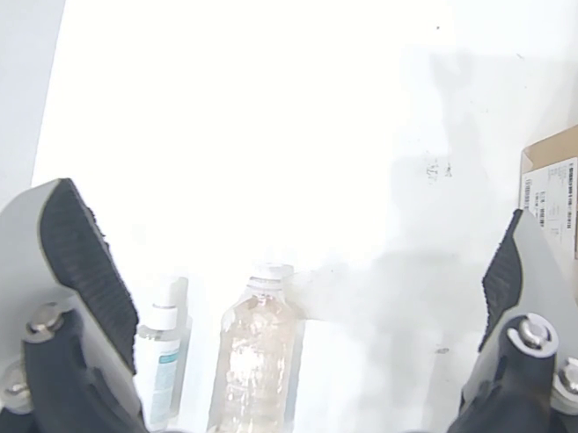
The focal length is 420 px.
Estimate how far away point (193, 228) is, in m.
0.416
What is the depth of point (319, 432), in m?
0.388
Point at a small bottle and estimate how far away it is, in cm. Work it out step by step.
Location: (258, 328)
Endpoints: (218, 357), (291, 366)
Size in pixels = √((291 − 218)² + (366 − 357)²) = 74 px
Actual size ≈ 6.4 cm
Distance = focal length × actual size / size in pixels = 420 × 6.4 / 74 = 36.3 cm
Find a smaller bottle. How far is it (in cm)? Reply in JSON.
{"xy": [157, 335], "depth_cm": 38.3}
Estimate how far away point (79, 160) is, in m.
0.432
